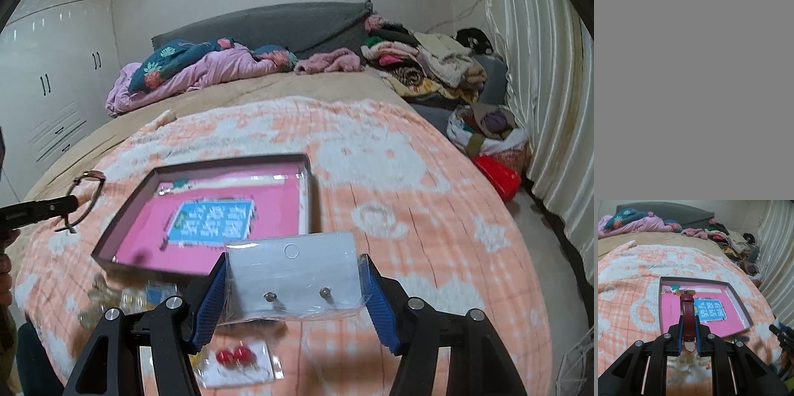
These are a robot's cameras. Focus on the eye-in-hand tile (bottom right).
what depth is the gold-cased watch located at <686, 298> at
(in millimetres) 117 mm.
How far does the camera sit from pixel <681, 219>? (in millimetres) 1330 mm.
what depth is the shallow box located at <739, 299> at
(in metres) 0.360 m.
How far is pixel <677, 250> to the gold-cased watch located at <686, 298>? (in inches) 23.5 in.
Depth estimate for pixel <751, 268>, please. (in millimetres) 1346 mm.
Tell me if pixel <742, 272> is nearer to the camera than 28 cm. Nope.
